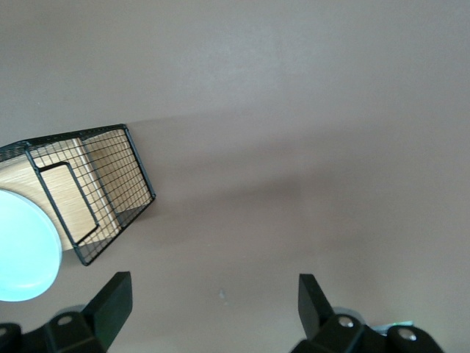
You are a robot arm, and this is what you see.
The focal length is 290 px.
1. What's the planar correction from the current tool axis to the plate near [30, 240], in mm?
298 millimetres to the left, 65 millimetres down
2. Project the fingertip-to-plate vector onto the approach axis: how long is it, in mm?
257 millimetres
